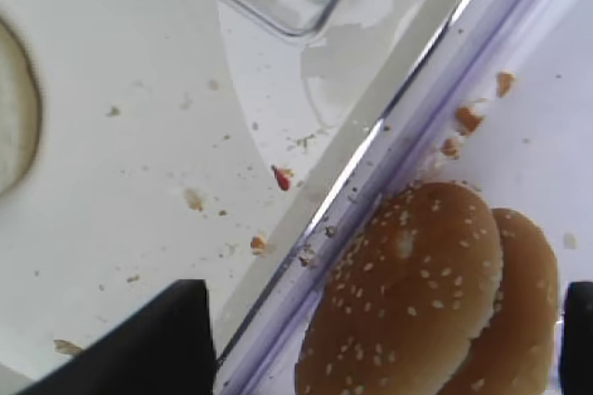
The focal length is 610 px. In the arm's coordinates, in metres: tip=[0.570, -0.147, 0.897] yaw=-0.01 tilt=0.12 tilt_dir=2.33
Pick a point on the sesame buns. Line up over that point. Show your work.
Sesame buns: pixel (428, 318)
Spot straight below the gripper: (405, 191)
Gap right in the picture ≈ 0.008 m
Gap up in the picture ≈ -0.020 m
Picture right, in the arm's axes = (cos(yaw), sin(yaw)) = (cos(-0.01), sin(-0.01)) = (1.000, -0.010)
Picture up, in the arm's axes = (-sin(yaw), cos(yaw)) = (0.010, 1.000)
Move = gap right × picture right + gap up × picture up = 0.008 × (1.000, -0.010) + (-0.020) × (0.010, 1.000) = (0.008, -0.020) m
Goal = tip + move = (0.570, -0.147) + (0.008, -0.020) = (0.578, -0.167) m
Length of the move = √(0.008² + (-0.020)²) = 0.022 m
Lined up already (within 0.02 m)? 0.022 ≥ 0.02, so no
